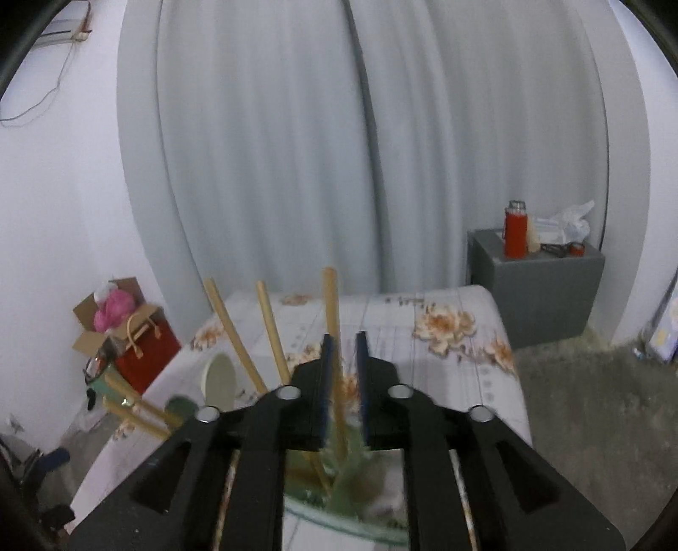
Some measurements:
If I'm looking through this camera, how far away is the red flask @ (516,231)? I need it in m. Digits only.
0.727
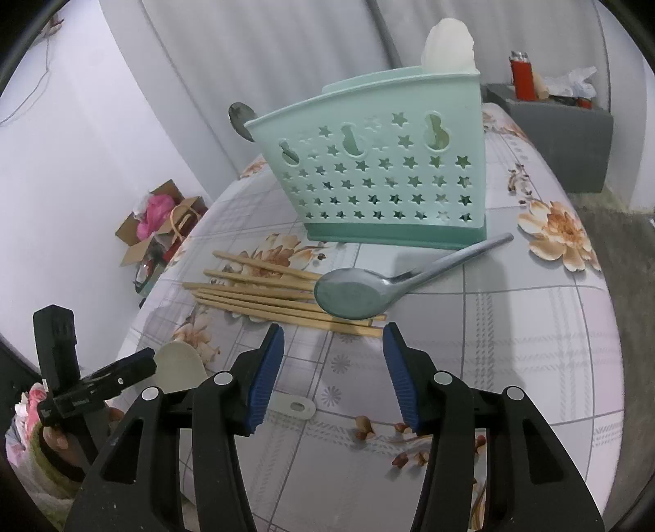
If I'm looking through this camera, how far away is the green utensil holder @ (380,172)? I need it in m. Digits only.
0.174
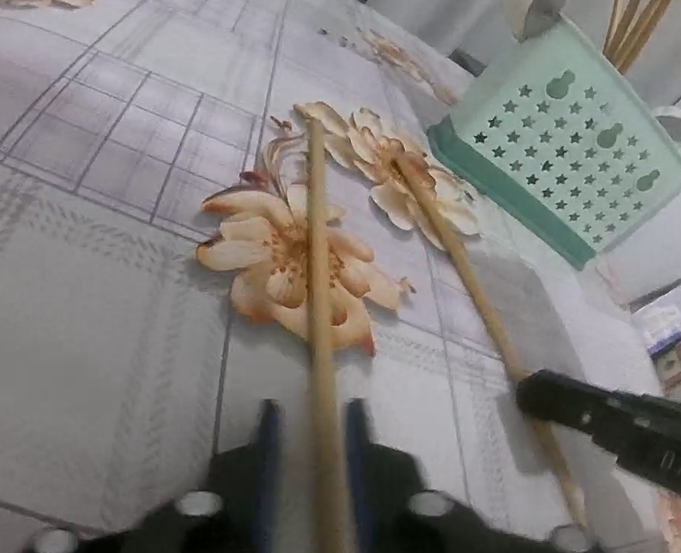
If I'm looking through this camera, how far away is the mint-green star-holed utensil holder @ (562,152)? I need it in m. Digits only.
0.313
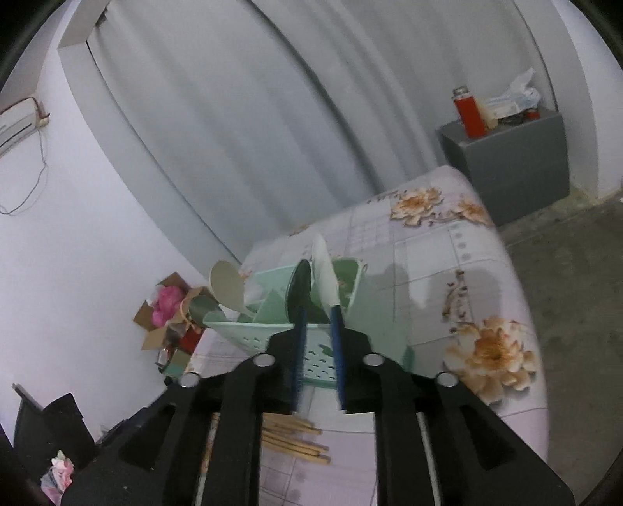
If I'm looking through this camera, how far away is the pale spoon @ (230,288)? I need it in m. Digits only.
0.279
